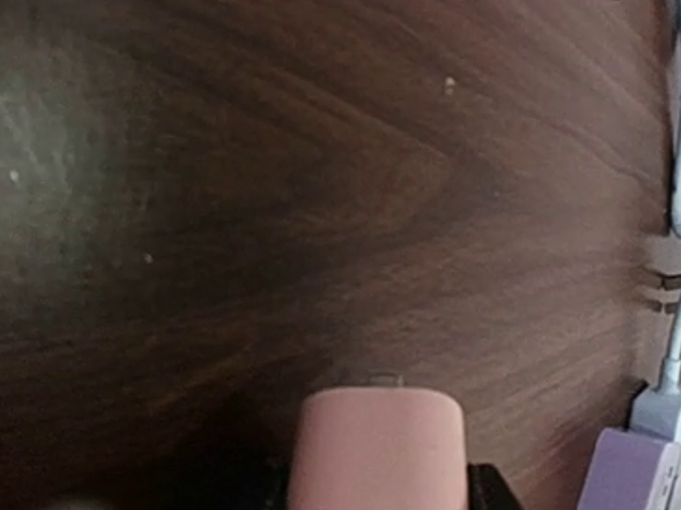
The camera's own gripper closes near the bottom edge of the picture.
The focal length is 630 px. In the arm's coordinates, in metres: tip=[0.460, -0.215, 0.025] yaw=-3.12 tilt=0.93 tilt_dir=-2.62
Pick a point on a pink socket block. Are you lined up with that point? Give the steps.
Pink socket block: at (379, 466)
Where the gripper would land, going straight down: (294, 455)
Error right in the picture: about -0.011 m (measured parallel to the ground, though from here the point appears right of the landing spot)
Error up in the picture: about 0.012 m
Picture right, in the arm's axes = (cos(yaw), sin(yaw)) = (cos(-3.12), sin(-3.12)) = (-1.000, -0.022)
Picture up, in the arm's axes = (-sin(yaw), cos(yaw)) = (0.022, -1.000)
Move = error right * picture right + error up * picture up = -0.011 * (-1.000, -0.022) + 0.012 * (0.022, -1.000) = (0.011, -0.012) m
Goal = tip + move = (0.460, -0.215) + (0.011, -0.012) = (0.471, -0.227) m
Length of the move = sqrt(0.011^2 + (-0.012)^2) = 0.016 m
Lined up (within 0.02 m)? 0.016 < 0.02, so yes
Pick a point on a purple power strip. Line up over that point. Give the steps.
Purple power strip: at (635, 470)
Where the gripper would land, going straight down: (294, 455)
Error right in the picture: about 0.170 m
Error up in the picture: about -0.077 m
Picture right, in the arm's axes = (cos(yaw), sin(yaw)) = (cos(-3.12), sin(-3.12)) = (-1.000, -0.022)
Picture up, in the arm's axes = (-sin(yaw), cos(yaw)) = (0.022, -1.000)
Move = error right * picture right + error up * picture up = 0.170 * (-1.000, -0.022) + (-0.077) * (0.022, -1.000) = (-0.172, 0.073) m
Goal = tip + move = (0.460, -0.215) + (-0.172, 0.073) = (0.288, -0.142) m
Length of the move = sqrt((-0.172)^2 + 0.073^2) = 0.187 m
Lined up to begin with (within 0.02 m)? 0.187 >= 0.02, so no
